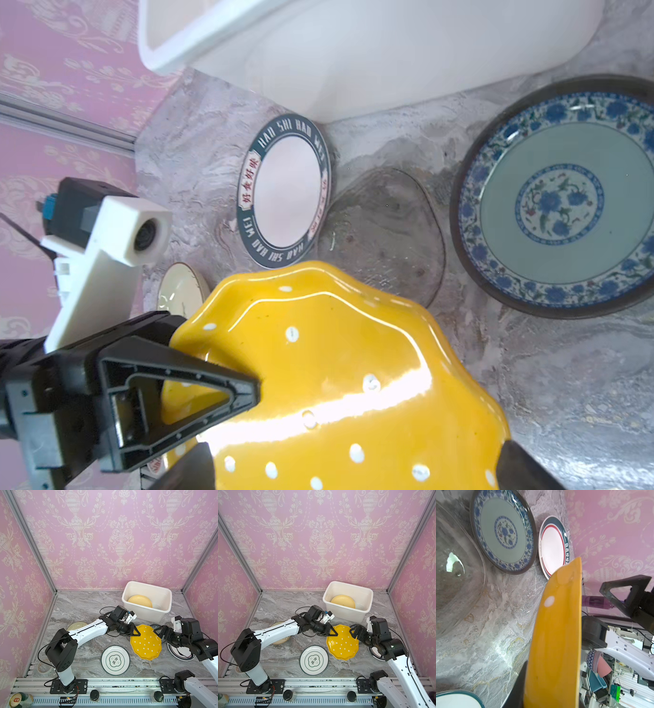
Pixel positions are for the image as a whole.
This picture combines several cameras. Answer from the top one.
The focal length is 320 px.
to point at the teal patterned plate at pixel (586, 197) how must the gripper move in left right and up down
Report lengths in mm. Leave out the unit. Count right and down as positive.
(160, -37)
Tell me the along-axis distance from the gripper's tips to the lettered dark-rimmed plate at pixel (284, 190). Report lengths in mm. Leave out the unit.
360
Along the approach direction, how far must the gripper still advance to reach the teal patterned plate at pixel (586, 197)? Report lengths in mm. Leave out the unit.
159
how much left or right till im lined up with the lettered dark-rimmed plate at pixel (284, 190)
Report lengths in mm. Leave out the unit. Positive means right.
-90
